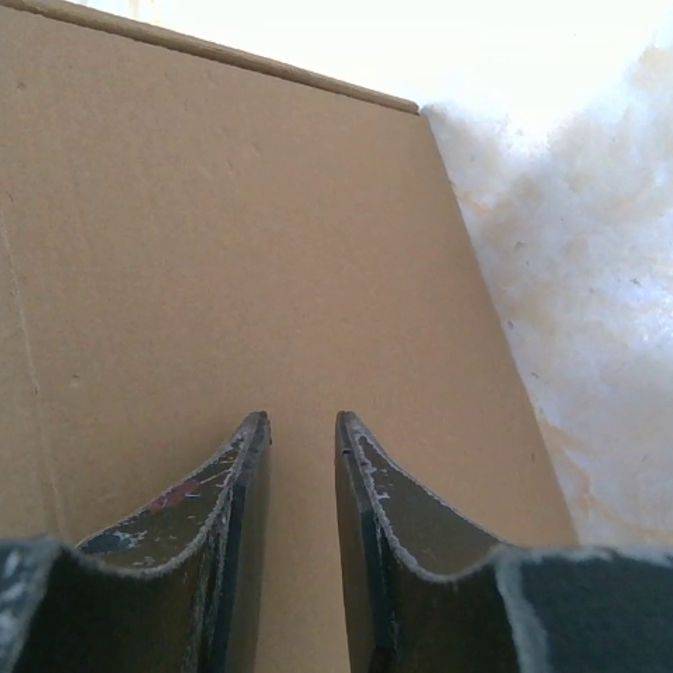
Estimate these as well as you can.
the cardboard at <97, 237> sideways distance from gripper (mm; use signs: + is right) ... -49
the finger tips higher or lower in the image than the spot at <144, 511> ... higher
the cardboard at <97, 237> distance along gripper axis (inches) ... 1.3
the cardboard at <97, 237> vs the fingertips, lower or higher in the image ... higher
